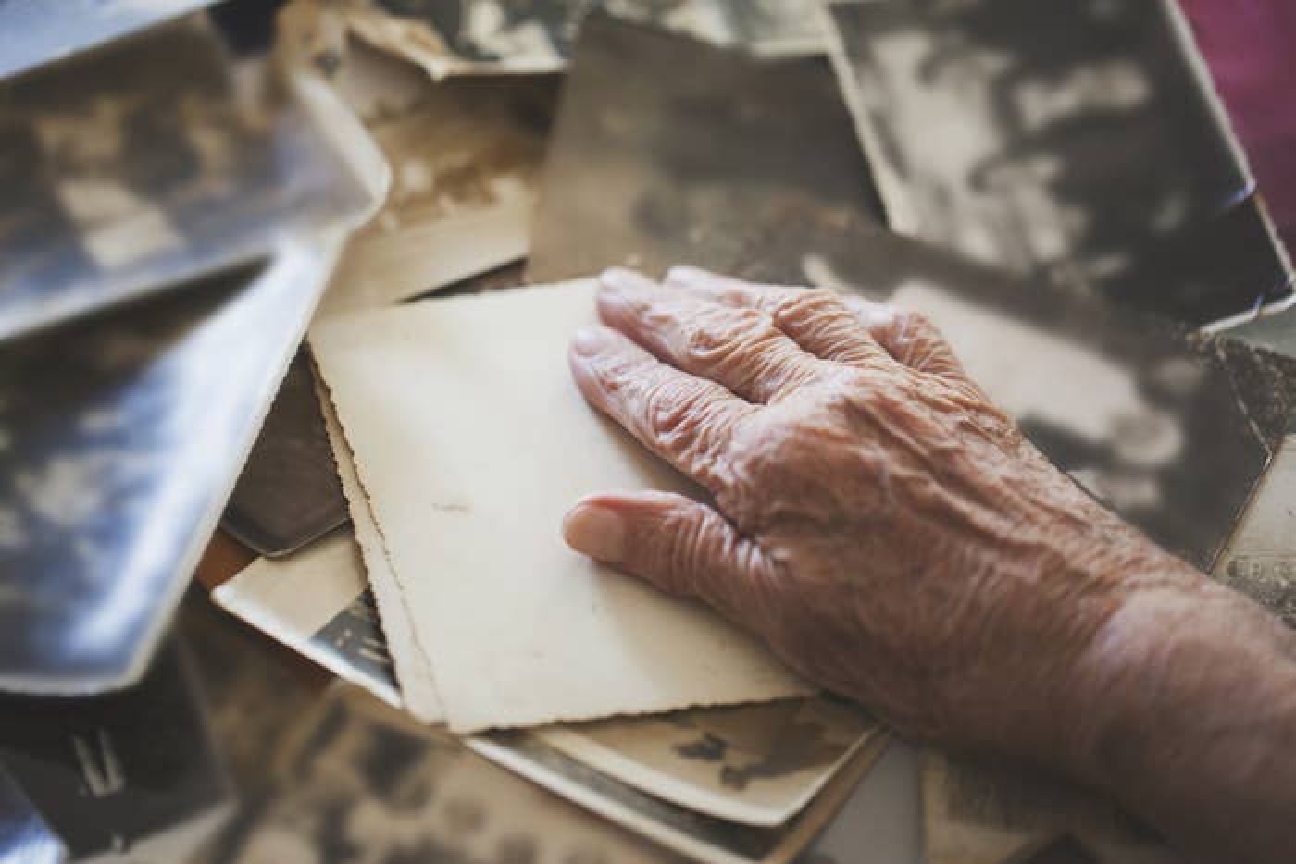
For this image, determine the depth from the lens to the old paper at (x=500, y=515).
about 42.6 centimetres
